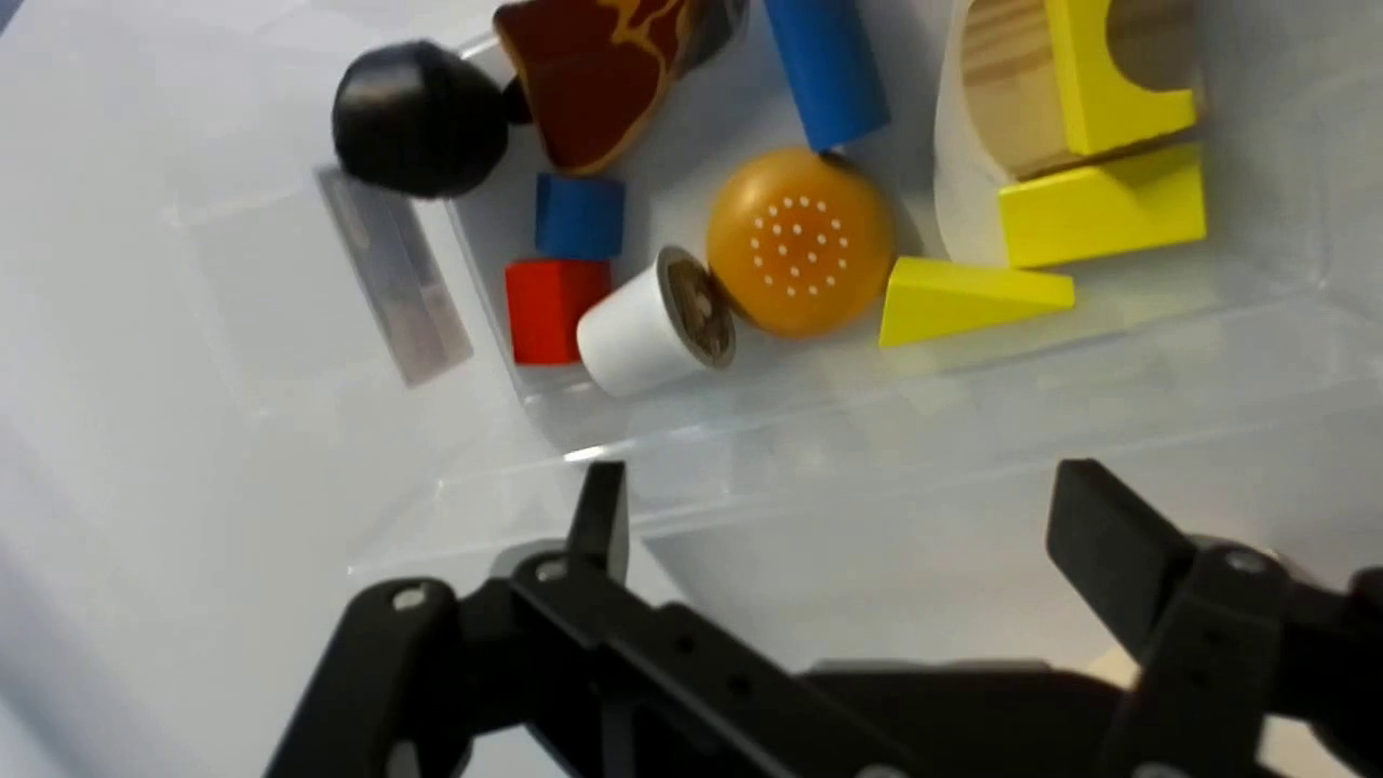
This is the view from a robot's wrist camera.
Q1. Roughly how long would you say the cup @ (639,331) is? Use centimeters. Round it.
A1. 6

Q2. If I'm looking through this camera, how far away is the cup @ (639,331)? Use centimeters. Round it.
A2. 29

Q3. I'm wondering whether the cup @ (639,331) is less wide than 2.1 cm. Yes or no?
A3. No

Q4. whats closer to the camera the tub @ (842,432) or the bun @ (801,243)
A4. bun

